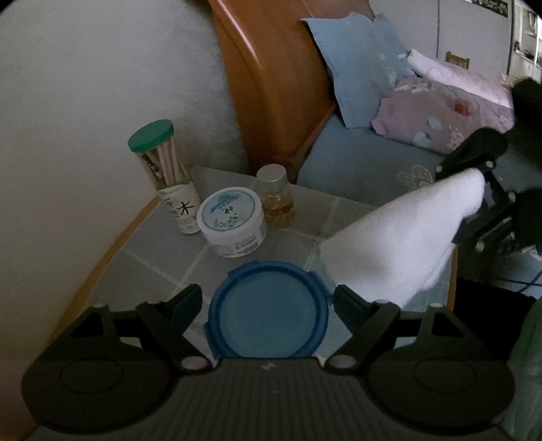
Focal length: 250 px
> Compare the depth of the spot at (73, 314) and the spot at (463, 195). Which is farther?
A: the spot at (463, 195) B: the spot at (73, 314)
B
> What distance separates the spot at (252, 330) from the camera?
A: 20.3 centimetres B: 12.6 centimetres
B
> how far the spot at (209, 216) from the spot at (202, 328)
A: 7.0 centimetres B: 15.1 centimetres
B
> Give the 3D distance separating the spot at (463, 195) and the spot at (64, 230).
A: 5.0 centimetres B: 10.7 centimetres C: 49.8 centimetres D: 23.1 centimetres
C
